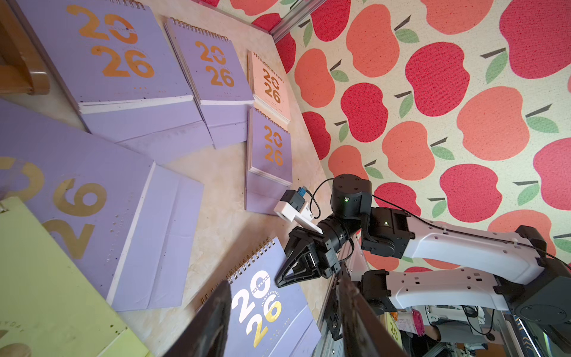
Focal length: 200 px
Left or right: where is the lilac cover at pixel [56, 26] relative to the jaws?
Left.
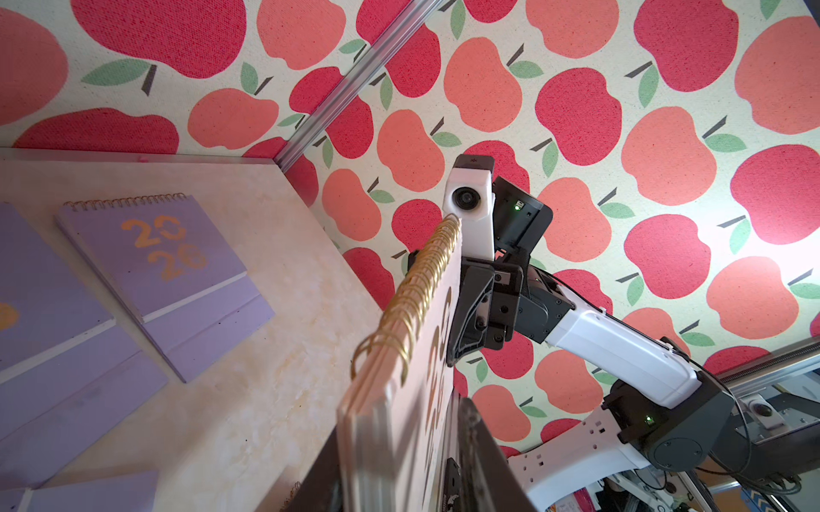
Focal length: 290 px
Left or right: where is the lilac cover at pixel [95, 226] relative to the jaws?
Left.
